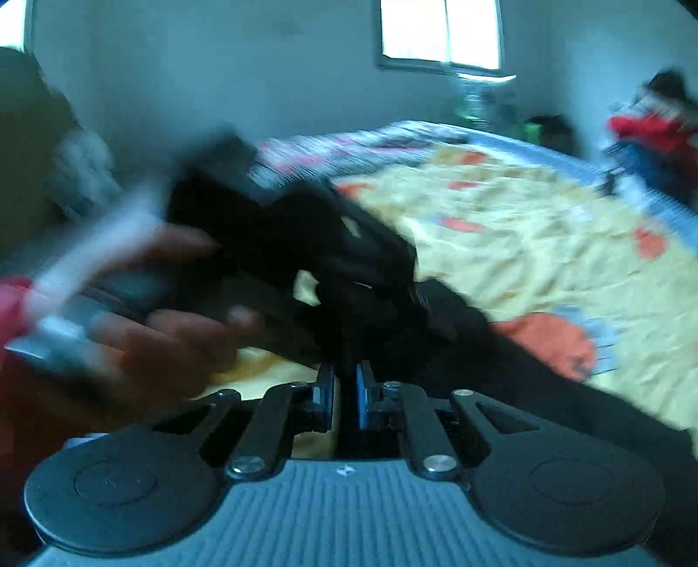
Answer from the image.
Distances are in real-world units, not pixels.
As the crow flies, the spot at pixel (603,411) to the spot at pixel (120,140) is 88 in.
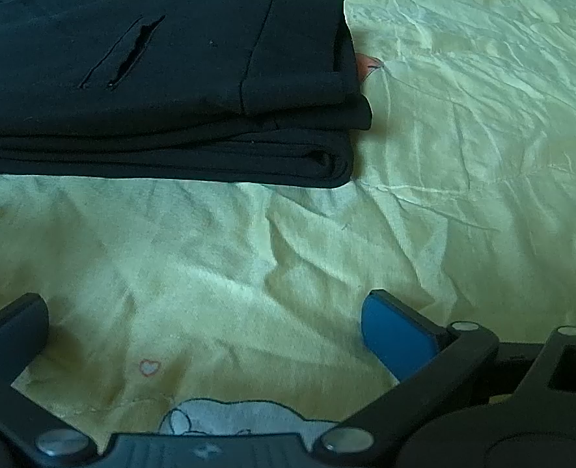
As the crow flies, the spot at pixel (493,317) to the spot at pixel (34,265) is 6 in.
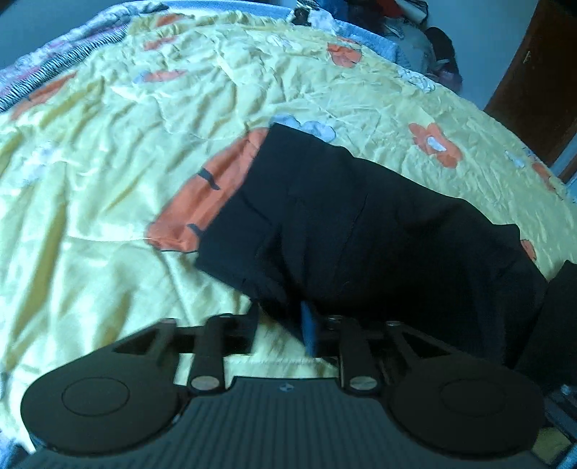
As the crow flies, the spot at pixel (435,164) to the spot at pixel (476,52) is 91 in.
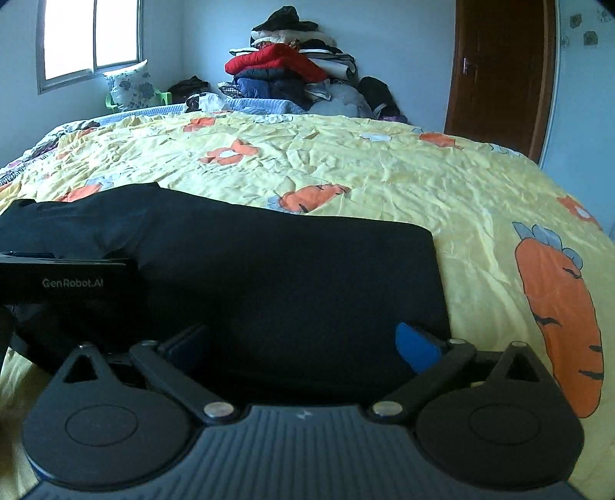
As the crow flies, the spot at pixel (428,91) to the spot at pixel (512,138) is 34 in.
